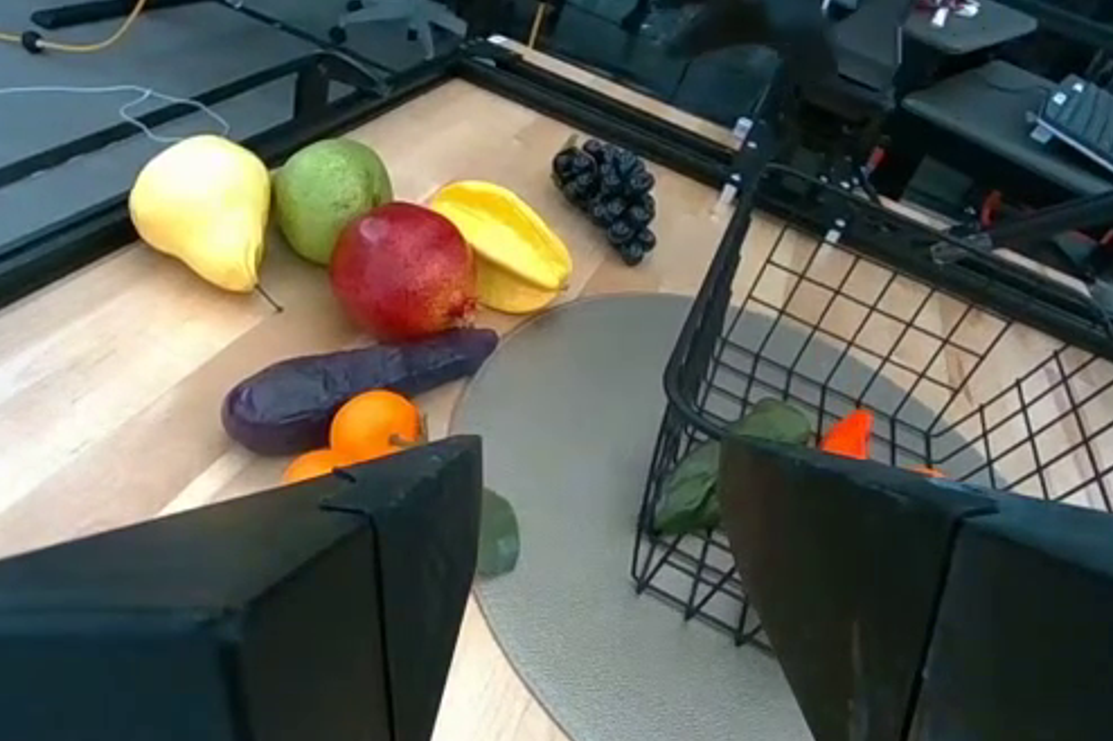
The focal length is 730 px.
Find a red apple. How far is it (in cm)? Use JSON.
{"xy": [404, 264], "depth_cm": 41.7}
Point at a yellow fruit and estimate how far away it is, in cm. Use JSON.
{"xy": [523, 260], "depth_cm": 49.0}
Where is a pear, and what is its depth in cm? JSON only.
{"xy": [203, 183], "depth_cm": 42.9}
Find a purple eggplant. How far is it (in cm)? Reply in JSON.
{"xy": [278, 408], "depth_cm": 35.9}
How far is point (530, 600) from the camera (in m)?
0.34
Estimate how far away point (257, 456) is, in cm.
37.0
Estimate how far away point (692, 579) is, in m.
0.38
